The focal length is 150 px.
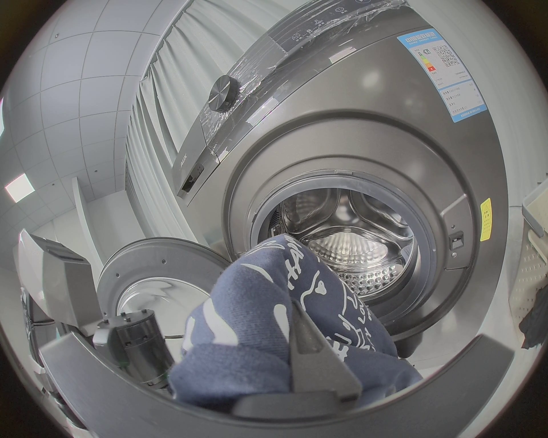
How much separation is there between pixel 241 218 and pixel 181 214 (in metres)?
1.200

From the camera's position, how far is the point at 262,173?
0.229 meters

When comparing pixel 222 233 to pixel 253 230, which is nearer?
pixel 253 230

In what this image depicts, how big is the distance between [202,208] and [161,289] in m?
0.213

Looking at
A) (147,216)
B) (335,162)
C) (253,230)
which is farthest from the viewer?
(147,216)

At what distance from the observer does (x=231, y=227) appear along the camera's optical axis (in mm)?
322

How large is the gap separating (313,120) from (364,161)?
7.9cm

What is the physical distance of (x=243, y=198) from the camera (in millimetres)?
271

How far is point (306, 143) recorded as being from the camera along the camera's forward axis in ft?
0.580

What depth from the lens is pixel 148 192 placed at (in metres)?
1.533

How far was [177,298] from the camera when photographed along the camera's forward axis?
268 millimetres

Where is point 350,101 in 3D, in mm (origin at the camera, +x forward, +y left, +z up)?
(124, -82, 127)

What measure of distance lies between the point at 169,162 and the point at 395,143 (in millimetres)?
1598

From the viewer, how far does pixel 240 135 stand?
206 mm

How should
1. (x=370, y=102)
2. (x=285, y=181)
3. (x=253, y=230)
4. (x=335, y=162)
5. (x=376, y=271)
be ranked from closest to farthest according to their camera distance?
(x=370, y=102) < (x=335, y=162) < (x=285, y=181) < (x=253, y=230) < (x=376, y=271)

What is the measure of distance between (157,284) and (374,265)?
0.645 metres

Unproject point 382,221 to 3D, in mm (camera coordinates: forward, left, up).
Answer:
(420, -350, -11)

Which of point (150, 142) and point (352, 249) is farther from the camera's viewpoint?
point (150, 142)

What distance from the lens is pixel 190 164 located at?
0.288 m

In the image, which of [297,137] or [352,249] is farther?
[352,249]

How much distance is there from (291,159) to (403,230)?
0.462 metres

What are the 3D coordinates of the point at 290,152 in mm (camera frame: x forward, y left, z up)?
(193, -21, 91)

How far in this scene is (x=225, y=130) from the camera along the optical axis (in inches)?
8.32
